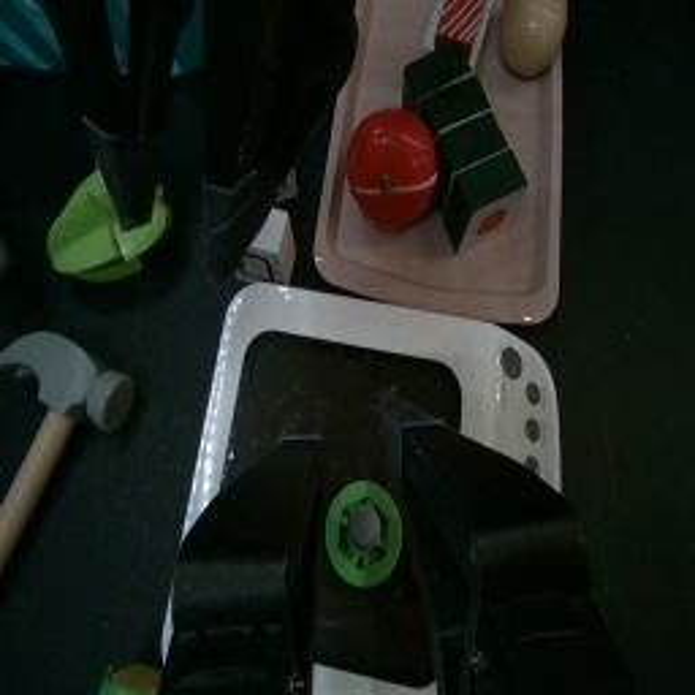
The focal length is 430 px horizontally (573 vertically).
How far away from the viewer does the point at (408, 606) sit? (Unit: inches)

approx. 7.5 in

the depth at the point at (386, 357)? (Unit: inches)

approx. 8.5 in

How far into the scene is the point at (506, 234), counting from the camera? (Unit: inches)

approx. 10.0 in

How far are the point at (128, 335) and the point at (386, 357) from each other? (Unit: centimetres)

approx. 15.1 cm

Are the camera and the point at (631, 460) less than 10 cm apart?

no

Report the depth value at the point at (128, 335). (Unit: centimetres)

approx. 24.8 cm

